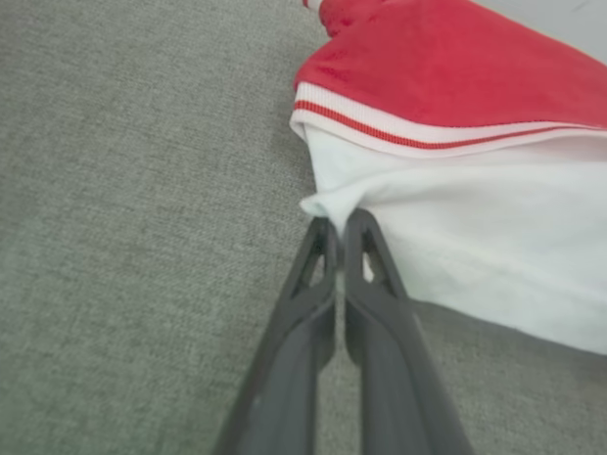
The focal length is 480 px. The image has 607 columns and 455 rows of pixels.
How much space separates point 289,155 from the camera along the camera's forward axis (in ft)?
0.519

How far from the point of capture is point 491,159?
5.10 inches

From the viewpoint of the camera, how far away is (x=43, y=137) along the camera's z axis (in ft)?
0.447

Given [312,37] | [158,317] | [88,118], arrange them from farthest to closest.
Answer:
1. [312,37]
2. [88,118]
3. [158,317]

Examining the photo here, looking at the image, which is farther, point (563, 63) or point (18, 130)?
point (563, 63)

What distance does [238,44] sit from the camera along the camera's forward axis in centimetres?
19.0

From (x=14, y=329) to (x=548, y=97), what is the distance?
170 mm

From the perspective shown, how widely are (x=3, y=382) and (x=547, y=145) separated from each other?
0.492ft

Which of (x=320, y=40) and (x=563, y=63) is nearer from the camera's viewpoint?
(x=563, y=63)

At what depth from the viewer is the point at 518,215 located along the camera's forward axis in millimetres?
123

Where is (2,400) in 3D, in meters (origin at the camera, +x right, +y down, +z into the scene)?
(-0.061, 0.035, 0.099)

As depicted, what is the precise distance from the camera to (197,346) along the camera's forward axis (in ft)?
0.376

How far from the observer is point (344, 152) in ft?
0.457

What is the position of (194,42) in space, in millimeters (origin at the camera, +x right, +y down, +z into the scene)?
(-42, -72, 182)

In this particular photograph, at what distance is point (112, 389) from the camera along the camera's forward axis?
0.105m

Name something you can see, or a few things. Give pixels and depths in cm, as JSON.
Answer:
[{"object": "white sleeve", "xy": [520, 230], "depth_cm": 12.4}]

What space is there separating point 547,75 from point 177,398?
0.522 feet

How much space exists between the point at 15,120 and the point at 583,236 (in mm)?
164
